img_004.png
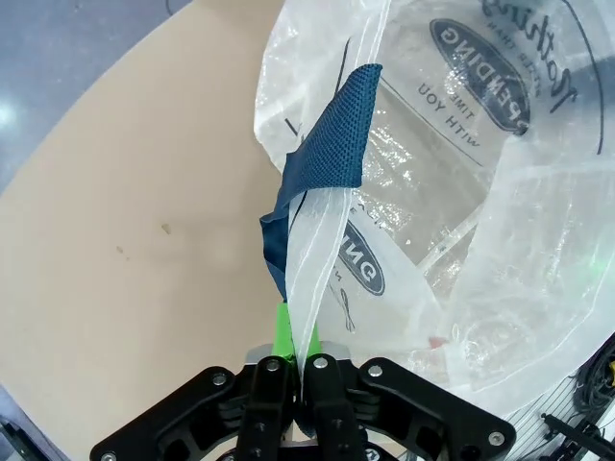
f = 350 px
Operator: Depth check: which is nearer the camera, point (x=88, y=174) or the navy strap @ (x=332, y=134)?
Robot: the navy strap @ (x=332, y=134)
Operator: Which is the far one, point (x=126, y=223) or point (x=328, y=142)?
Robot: point (x=126, y=223)
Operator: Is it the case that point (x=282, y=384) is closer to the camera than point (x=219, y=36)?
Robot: yes
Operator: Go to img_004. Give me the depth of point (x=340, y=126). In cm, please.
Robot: approximately 10.7 centimeters
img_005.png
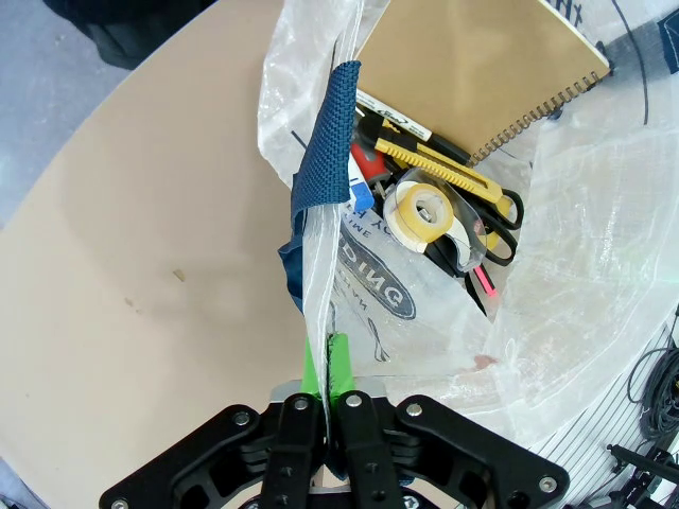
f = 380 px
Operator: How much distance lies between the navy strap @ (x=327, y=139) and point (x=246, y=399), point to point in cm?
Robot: approximately 30.7 centimeters
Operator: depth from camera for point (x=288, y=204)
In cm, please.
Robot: approximately 35.1 centimeters
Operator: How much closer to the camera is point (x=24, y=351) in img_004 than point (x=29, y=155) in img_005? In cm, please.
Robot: 63.0 centimeters
